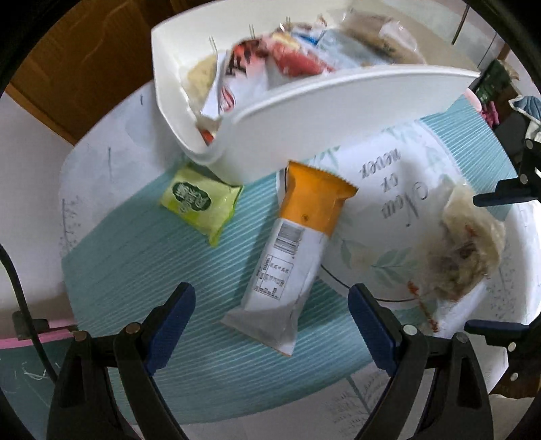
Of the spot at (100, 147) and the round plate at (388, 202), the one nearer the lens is the round plate at (388, 202).
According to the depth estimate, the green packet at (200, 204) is 5.7 inches from the camera.
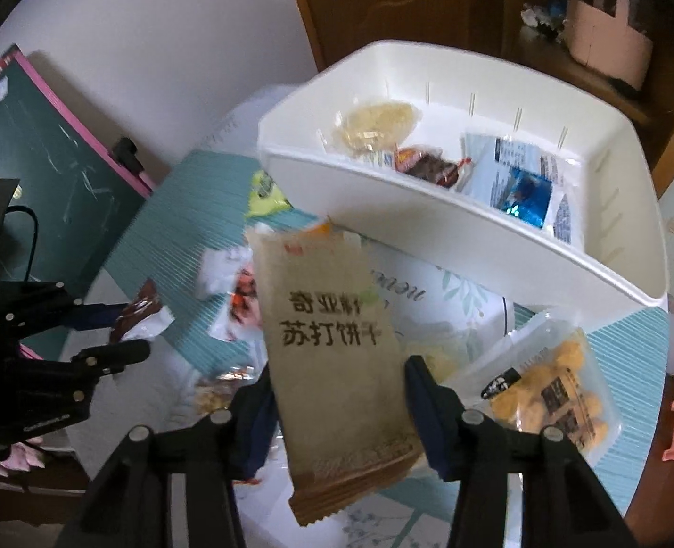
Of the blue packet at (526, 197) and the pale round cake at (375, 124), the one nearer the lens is the blue packet.
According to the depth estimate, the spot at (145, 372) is 8.7 inches from the camera.
